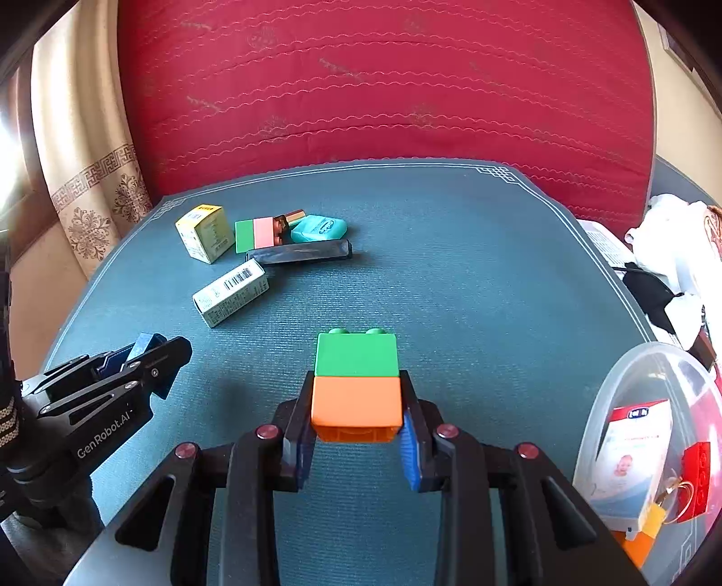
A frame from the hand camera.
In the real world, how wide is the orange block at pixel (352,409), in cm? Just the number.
3.1
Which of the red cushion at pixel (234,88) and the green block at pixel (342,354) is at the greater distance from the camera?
red cushion
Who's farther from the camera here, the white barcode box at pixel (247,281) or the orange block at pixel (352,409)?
white barcode box
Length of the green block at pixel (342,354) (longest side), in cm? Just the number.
3.0
